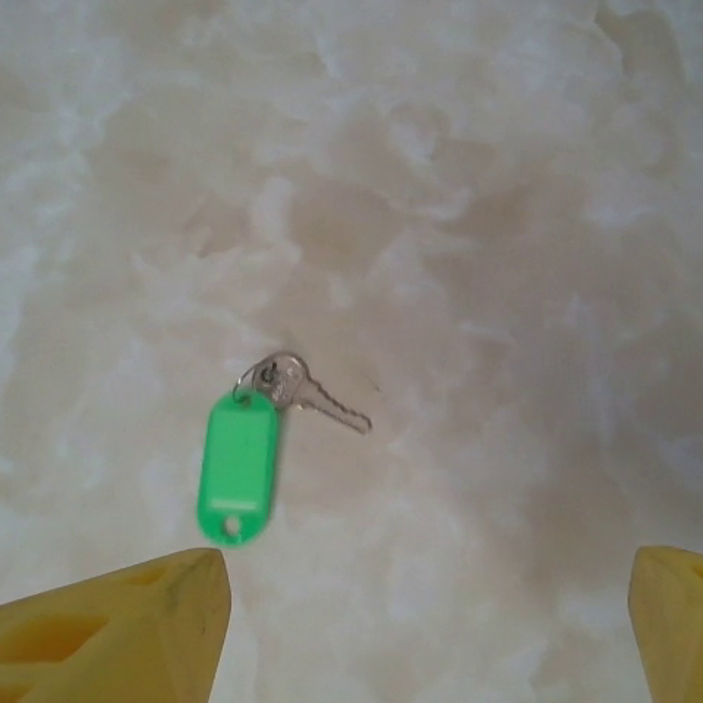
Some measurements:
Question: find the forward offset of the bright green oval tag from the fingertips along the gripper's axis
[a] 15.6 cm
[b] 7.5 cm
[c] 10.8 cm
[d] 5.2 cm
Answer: b

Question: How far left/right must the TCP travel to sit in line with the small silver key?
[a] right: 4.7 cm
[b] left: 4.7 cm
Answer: b

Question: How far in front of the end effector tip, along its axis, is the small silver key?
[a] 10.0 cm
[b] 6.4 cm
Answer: a

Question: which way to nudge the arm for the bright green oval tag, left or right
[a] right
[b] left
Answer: b

